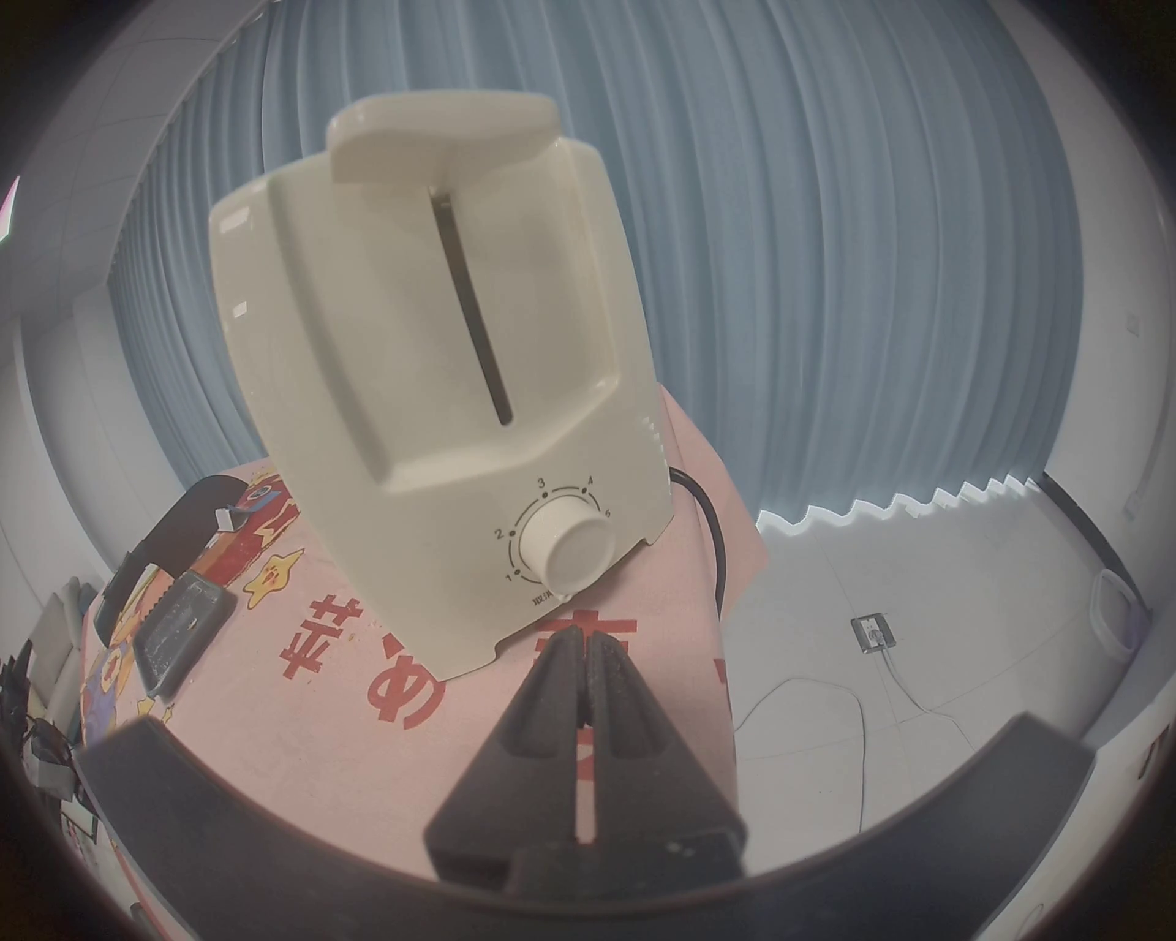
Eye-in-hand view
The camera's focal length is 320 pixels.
**Hey, how wide's the round dial at (x=574, y=544)?**
~2.6 cm

**In this picture, how far from the camera is the round dial at (x=574, y=544)?**
~9.1 cm

**Quick check: how far is the toaster at (x=429, y=356) from the round dial at (x=574, y=544)?**
~6.3 cm

**I'd like the distance from the camera to the toaster at (x=429, y=356).**
~7.0 cm

